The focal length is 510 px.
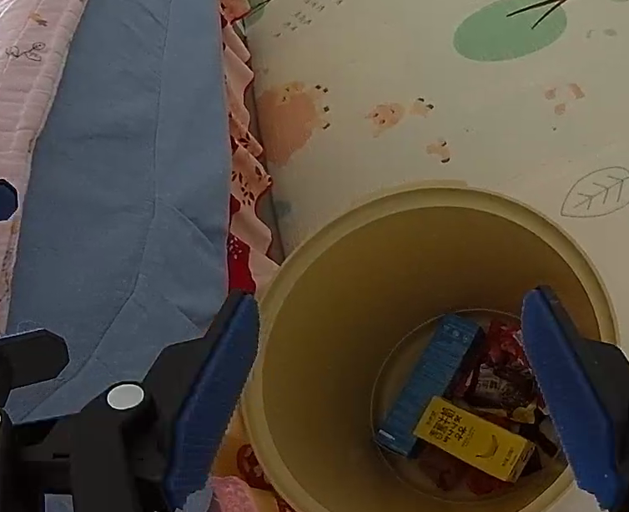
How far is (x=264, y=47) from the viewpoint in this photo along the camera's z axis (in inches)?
40.28

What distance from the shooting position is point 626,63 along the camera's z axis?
2.155 feet

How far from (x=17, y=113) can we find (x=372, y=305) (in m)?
0.385

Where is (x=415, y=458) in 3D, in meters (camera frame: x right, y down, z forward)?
(0.108, 0.239, 0.557)

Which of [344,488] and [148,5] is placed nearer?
[344,488]

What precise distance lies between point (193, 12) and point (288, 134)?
0.281m

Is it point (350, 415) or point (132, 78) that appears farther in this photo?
point (350, 415)

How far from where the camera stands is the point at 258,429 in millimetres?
383

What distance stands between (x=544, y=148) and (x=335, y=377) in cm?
43.4

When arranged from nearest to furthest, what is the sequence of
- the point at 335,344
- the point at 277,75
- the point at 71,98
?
1. the point at 71,98
2. the point at 335,344
3. the point at 277,75

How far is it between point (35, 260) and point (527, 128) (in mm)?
662

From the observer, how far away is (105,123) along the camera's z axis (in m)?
0.397

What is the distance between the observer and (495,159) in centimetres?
69.4

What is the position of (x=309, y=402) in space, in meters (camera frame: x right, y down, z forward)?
(-0.007, 0.140, 0.478)

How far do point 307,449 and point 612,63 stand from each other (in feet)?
2.321

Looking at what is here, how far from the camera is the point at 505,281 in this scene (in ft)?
1.629

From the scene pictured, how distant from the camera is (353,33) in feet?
3.054

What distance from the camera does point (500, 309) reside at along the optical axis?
55.7 centimetres

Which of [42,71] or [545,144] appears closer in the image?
[42,71]

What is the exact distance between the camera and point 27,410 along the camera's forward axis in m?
0.232

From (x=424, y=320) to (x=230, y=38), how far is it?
56.3 cm

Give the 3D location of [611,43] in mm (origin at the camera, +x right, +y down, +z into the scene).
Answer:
(484, -335, 683)

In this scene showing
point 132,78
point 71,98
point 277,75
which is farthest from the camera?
point 277,75
